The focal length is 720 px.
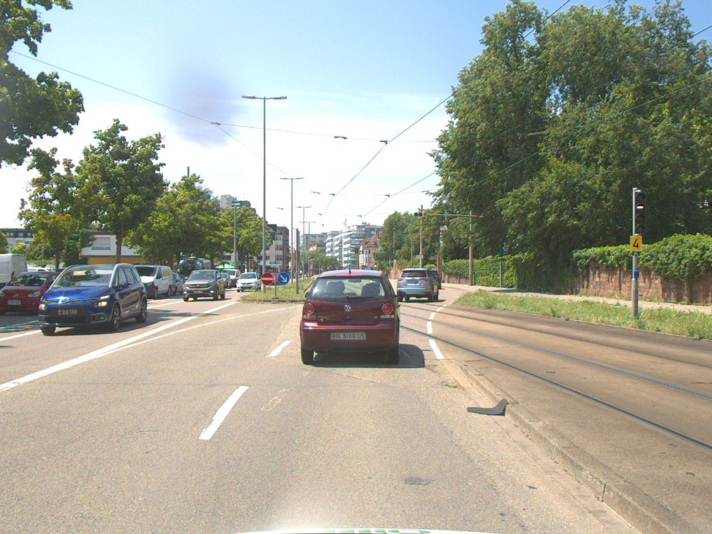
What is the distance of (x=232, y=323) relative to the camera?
2034 centimetres

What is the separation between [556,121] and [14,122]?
30639 millimetres

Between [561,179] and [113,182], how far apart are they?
2675cm

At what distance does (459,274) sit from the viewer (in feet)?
250

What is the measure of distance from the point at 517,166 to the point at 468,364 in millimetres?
36765

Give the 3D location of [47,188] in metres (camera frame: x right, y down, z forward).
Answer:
(-14.60, -3.54, 33.57)

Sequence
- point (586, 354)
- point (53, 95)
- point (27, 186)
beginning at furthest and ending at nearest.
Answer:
point (27, 186), point (53, 95), point (586, 354)

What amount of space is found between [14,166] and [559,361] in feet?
84.9

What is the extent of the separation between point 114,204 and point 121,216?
803mm

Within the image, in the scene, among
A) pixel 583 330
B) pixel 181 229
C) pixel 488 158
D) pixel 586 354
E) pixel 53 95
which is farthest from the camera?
pixel 181 229

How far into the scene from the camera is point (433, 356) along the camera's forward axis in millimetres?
12569

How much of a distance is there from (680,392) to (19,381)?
8458mm

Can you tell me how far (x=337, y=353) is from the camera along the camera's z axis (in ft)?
35.7

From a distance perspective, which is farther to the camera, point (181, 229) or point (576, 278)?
point (181, 229)

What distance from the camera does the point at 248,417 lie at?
292 inches

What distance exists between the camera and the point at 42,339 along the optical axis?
1600 cm

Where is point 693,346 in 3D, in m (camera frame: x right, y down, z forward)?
(6.55, 1.47, 14.17)

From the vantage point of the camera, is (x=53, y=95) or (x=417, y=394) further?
(x=53, y=95)

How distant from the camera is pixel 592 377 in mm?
9947

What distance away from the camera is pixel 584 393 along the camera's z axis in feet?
28.4

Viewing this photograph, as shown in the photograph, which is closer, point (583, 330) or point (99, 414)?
point (99, 414)

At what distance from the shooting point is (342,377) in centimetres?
1016

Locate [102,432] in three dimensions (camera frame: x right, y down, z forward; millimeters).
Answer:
(-2380, 1479, 6676)
